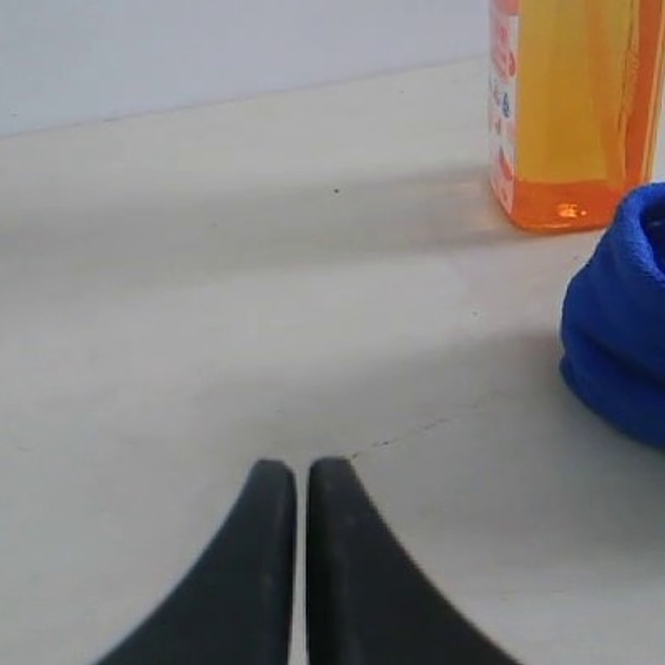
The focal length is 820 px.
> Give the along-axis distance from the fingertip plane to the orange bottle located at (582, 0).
30.5 centimeters
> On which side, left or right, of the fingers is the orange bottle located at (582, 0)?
Right
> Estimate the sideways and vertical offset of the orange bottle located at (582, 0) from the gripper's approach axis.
Right by 13.1 centimeters, up by 6.8 centimeters
